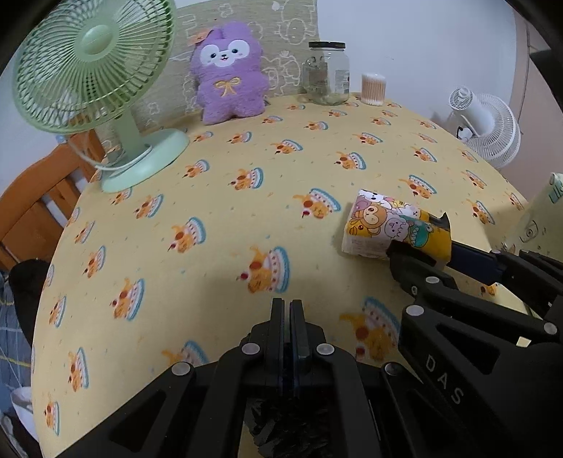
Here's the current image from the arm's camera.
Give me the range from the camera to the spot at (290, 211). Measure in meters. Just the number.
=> 0.191
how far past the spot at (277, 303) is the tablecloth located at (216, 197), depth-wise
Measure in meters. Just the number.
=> 0.106
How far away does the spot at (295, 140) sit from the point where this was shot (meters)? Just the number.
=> 0.286
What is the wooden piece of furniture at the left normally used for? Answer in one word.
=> Sitting
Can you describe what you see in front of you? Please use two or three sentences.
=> I see a table covered with a pale yellow cloth printed with small cartoon figures, with a fan, a purple plush toy and a jar towards the far side. A black gripper reaches in from the right beside a small, colorful package with cartoon animals on it. A wooden chair stands to the left, and a white fan is in the background on the right.
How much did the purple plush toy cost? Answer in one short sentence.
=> I can't tell its price from the photo.
